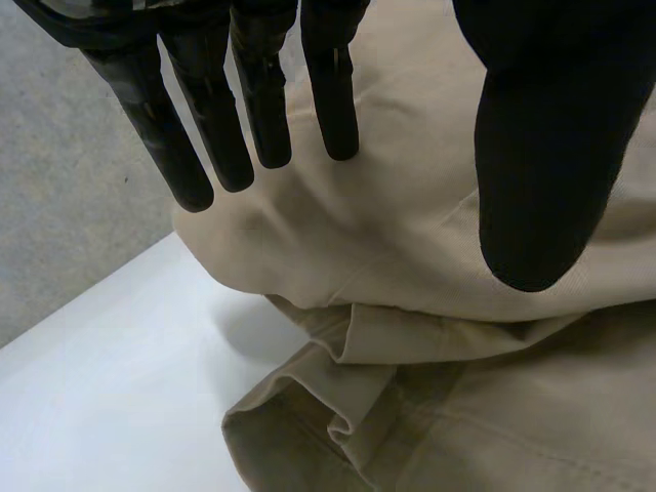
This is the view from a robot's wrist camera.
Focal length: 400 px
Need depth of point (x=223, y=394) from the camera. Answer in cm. about 22.1cm
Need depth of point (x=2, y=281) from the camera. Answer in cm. about 53.5cm
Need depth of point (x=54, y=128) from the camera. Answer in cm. about 52.9cm
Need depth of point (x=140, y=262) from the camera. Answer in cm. about 55.3cm
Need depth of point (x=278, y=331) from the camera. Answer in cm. about 24.5cm
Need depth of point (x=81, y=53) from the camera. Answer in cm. about 52.6cm
